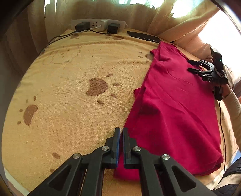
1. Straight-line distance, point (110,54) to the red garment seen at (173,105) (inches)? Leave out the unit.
7.3
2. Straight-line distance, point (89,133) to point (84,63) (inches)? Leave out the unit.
5.8
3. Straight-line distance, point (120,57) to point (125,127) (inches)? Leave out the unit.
6.6
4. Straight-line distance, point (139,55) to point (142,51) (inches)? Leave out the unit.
1.1
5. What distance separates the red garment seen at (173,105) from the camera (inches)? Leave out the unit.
6.2
